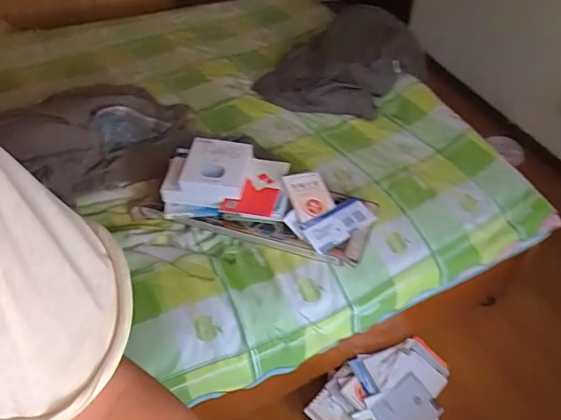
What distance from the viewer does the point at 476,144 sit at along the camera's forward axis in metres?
1.512

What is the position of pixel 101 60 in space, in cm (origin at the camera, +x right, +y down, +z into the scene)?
(-69.1, -58.8, 193.7)

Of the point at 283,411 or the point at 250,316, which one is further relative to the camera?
the point at 283,411

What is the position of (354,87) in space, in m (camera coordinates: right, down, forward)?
(0.272, -0.444, 1.663)

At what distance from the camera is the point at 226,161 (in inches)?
50.15

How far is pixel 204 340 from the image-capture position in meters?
1.127

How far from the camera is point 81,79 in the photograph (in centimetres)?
194.2

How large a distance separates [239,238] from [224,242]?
0.144 feet

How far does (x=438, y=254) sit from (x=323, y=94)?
2.419 ft

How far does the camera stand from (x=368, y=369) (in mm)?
1420

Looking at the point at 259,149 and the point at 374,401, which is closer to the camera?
the point at 374,401

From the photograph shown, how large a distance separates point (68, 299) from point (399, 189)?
1.250 metres

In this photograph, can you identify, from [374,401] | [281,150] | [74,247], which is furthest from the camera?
[281,150]

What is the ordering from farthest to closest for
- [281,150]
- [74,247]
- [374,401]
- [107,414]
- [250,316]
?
[281,150] > [374,401] > [250,316] > [107,414] > [74,247]

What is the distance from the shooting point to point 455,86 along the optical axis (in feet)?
7.588

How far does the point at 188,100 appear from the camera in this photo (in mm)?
1762

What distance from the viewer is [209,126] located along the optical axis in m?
1.644

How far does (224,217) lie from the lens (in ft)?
4.253

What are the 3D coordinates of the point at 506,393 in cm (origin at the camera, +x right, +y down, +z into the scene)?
(75.9, 62.0, 144.8)

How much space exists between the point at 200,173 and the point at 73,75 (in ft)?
3.520

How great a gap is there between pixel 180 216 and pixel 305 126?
1.837 ft

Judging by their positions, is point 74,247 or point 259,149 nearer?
point 74,247

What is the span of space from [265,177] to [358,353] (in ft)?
2.120
